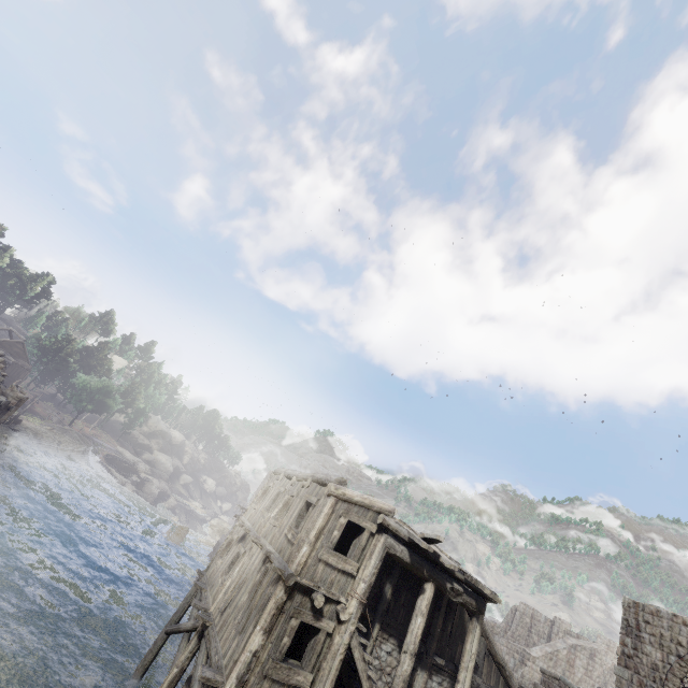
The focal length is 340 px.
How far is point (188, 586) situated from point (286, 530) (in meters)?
25.4

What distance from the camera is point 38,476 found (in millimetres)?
33062

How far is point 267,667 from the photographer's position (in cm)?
886

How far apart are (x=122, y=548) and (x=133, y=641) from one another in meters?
14.0

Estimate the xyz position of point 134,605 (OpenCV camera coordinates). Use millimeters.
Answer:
(-13115, 16420, 21578)

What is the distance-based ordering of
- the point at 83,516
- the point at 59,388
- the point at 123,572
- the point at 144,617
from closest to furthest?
the point at 144,617, the point at 123,572, the point at 83,516, the point at 59,388

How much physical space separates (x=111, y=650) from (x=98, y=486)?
3475cm

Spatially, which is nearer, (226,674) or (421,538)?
(226,674)

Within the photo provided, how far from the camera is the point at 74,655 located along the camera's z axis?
1476 centimetres

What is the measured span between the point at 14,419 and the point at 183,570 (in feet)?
92.2

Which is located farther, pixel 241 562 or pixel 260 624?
pixel 241 562

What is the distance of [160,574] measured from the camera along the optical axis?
94.3 ft

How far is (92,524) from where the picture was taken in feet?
102

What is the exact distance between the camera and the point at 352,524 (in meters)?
12.8

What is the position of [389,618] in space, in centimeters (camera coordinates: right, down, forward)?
(165, 992, 1242)

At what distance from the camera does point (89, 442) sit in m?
62.8

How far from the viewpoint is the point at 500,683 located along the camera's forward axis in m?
13.5

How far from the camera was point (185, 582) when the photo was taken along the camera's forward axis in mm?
29953

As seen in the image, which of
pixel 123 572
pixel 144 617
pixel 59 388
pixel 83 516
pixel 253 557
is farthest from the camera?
pixel 59 388

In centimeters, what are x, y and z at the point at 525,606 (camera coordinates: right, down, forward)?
(2236, 3245, 4247)

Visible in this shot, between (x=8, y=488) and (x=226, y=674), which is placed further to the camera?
(x=8, y=488)

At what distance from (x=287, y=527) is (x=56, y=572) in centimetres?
1860

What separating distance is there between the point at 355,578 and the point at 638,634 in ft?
51.4
